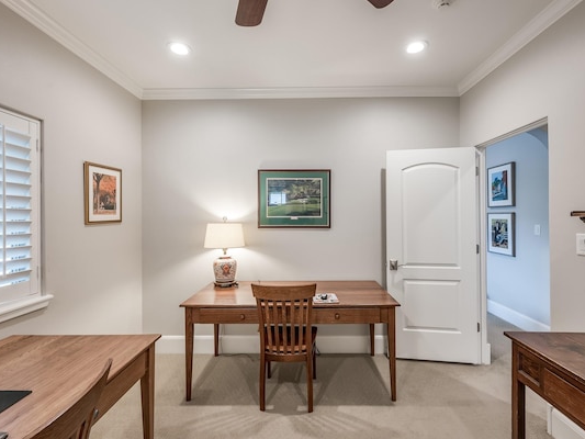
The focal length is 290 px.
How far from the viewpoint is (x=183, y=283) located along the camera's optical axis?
9.96 ft

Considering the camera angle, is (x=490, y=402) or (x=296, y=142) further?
(x=296, y=142)

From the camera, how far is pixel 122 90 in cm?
277

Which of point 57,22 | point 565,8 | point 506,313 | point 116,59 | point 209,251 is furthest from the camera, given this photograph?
point 506,313

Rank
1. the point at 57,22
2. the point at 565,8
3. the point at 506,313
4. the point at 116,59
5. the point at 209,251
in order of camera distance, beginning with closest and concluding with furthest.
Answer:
the point at 565,8 → the point at 57,22 → the point at 116,59 → the point at 209,251 → the point at 506,313

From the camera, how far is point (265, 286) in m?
2.00

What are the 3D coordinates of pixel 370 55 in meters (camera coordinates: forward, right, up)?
(2.31, 0.64, 1.34)

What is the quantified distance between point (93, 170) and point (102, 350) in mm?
1547

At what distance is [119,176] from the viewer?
271 centimetres

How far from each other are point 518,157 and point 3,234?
482 centimetres

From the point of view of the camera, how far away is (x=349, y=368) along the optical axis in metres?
2.63

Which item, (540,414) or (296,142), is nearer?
(540,414)

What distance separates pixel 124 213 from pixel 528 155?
445 cm

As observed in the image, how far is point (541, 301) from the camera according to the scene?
10.3 feet

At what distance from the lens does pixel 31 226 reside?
1.88 metres

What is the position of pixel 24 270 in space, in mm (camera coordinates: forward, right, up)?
(1839, -1643, -312)

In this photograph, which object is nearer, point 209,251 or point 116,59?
point 116,59

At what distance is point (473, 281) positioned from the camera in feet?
8.52

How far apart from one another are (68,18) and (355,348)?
3512 mm

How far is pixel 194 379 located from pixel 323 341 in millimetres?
1231

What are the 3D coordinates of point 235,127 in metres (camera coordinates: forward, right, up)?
(3.01, -0.59, 0.96)

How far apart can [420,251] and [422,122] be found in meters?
1.34

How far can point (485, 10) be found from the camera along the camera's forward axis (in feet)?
5.86
